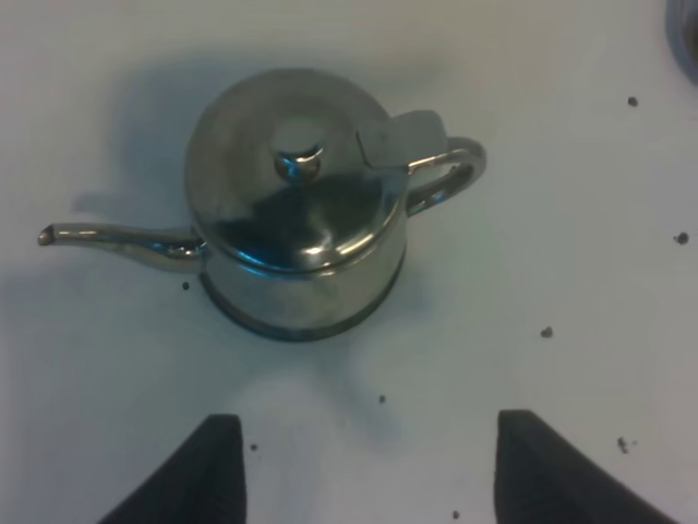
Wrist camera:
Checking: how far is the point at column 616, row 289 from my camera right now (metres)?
0.312m
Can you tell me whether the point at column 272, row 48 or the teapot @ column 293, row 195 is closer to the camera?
the teapot @ column 293, row 195
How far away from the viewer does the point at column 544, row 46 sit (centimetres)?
34.4cm
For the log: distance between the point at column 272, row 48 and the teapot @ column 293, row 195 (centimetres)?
15.7cm
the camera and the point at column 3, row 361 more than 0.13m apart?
yes
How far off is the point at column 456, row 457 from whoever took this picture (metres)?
0.290m
